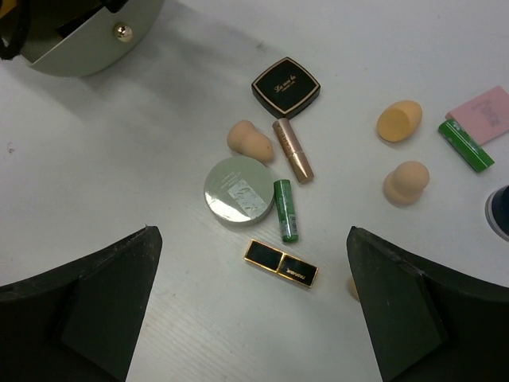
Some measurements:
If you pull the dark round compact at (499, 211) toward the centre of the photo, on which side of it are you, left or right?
left
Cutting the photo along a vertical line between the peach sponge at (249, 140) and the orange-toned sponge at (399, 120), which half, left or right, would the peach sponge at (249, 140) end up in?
left
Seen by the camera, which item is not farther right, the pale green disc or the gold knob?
the gold knob
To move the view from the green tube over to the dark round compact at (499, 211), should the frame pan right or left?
right
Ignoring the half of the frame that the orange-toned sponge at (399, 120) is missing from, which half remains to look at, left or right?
right
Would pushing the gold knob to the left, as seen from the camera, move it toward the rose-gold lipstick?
no
